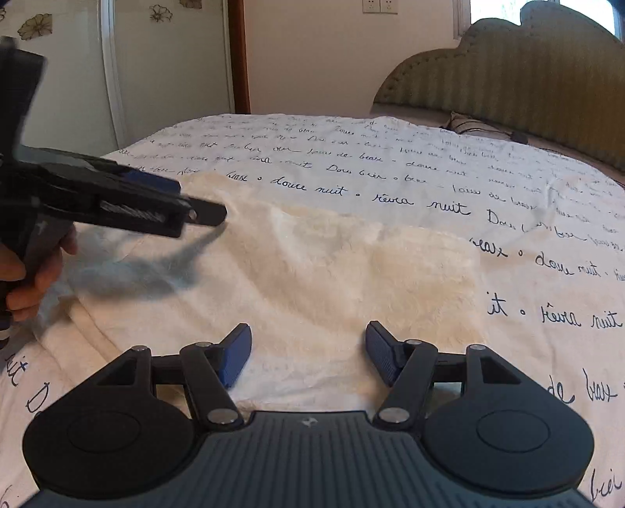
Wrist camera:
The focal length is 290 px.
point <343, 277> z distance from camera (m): 0.181
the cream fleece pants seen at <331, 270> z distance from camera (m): 0.186
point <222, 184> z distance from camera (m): 0.282
